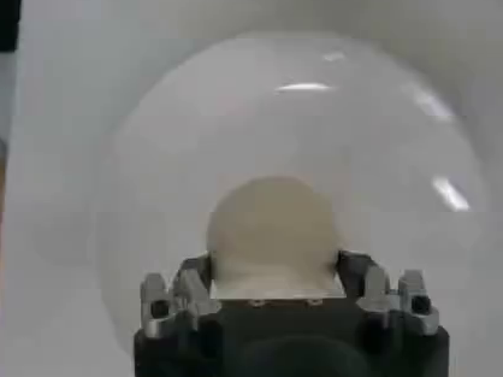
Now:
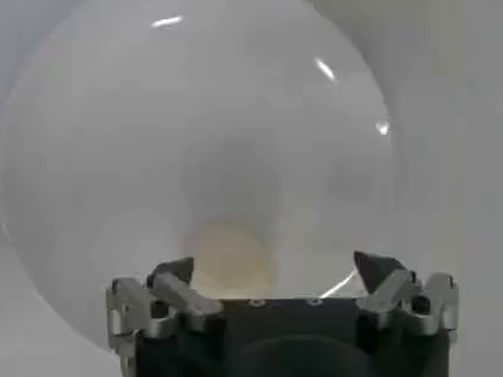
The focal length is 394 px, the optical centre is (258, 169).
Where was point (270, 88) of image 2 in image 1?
[355, 151]
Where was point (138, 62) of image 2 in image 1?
[225, 124]
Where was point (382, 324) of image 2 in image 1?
on the gripper
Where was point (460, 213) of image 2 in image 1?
out of view
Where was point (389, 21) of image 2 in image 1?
[484, 78]
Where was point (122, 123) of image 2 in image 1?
[206, 184]
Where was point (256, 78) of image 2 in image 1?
[342, 141]
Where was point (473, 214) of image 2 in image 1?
out of view
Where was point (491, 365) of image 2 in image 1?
out of view
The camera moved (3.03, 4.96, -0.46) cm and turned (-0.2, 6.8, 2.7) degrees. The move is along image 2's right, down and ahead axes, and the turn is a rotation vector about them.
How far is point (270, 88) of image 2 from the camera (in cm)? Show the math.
In image 1: (355, 151)
Lens distortion: small
With the camera's turn undone = (355, 151) rotated by (0.2, -6.8, -2.7) degrees = (306, 147)
Shift in y = 147 − 88 = 59 px
Pixels from centre = 147 − 169 = -22 px
Depth = (focal length × move down − pixels from centre × move ahead) / shift = (394 × 4.96 − (-22) × (-0.46)) / 59 = (1954.24 − 10.12) / 59 = 1944.12 / 59 = 33.0 cm
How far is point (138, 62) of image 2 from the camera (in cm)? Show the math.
In image 1: (225, 124)
Lens distortion: small
With the camera's turn undone = (225, 124) rotated by (0.2, -6.8, -2.7) degrees = (175, 125)
Shift in y = 125 − 62 = 63 px
Pixels from centre = 125 − 169 = -44 px
Depth = (focal length × move down − pixels from centre × move ahead) / shift = (394 × 4.96 − (-44) × (-0.46)) / 63 = (1954.24 − 20.24) / 63 = 1934 / 63 = 30.7 cm
